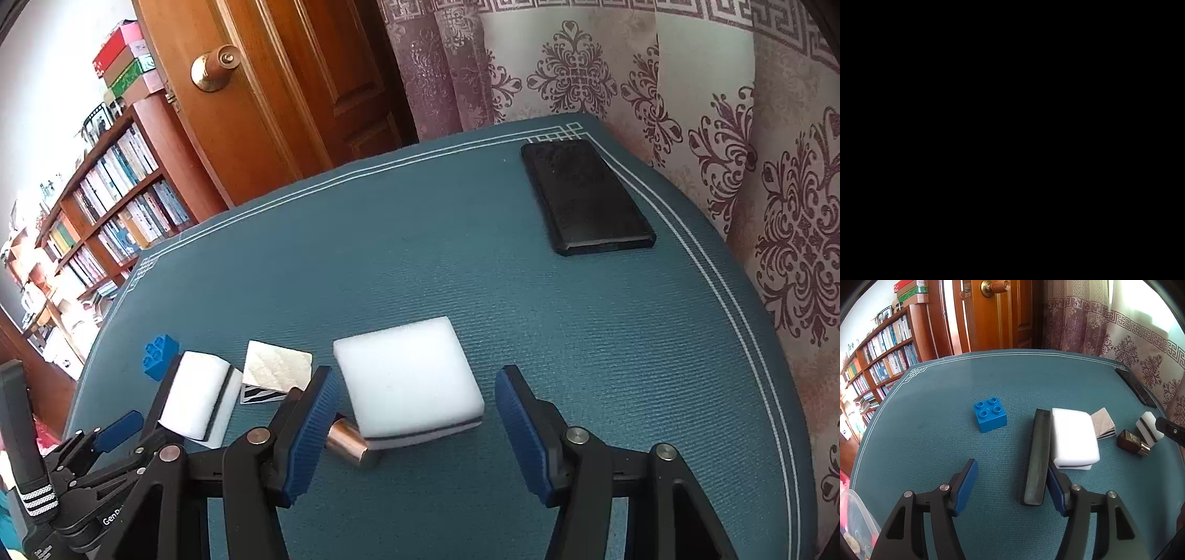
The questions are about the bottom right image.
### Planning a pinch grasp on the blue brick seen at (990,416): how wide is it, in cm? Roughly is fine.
About 3 centimeters, judging by the image.

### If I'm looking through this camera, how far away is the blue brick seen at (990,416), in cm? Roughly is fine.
The camera is 14 centimeters from the blue brick seen at (990,416).

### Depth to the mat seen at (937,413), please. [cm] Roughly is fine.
It's roughly 18 centimeters from the lens.

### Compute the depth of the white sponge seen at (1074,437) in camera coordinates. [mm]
Roughly 112 millimeters.

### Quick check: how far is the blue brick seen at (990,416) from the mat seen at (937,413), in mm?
Around 96 millimeters.

